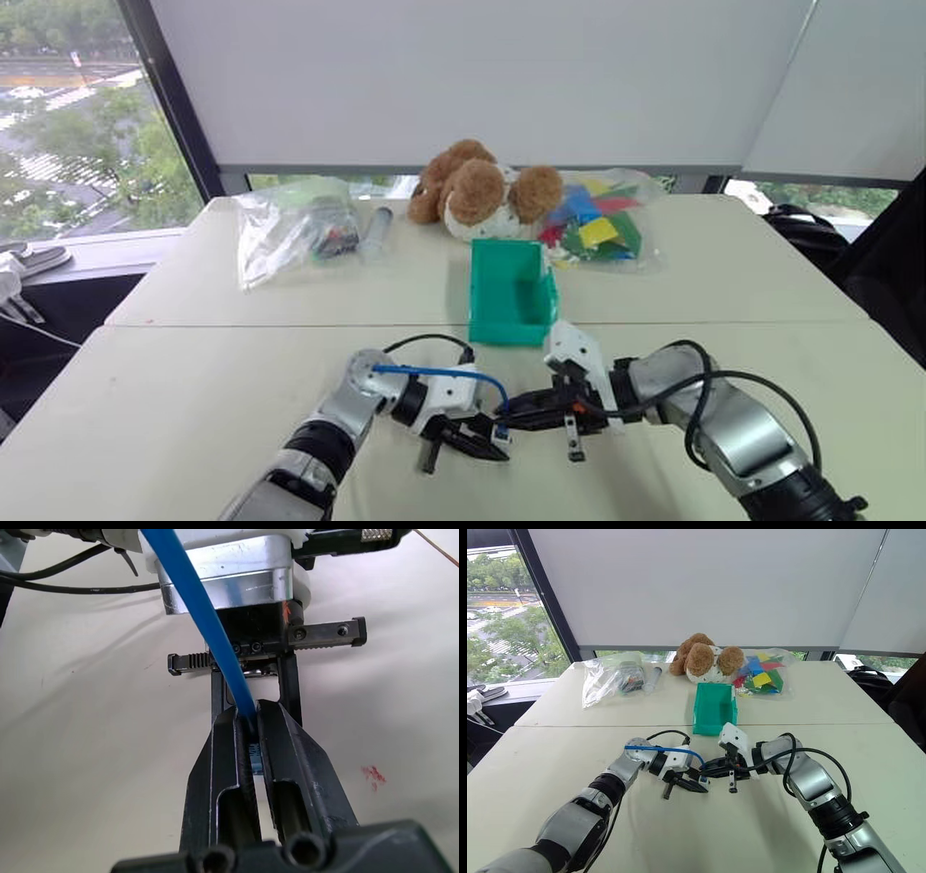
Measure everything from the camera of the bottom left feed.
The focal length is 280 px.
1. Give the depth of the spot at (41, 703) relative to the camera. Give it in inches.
9.5 inches
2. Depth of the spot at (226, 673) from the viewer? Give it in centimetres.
7.5 centimetres
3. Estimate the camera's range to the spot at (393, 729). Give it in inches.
6.5 inches
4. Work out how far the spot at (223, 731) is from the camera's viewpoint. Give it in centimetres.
8.0 centimetres
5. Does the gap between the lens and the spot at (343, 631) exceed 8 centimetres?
yes
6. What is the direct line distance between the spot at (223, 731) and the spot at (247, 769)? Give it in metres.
0.014 metres
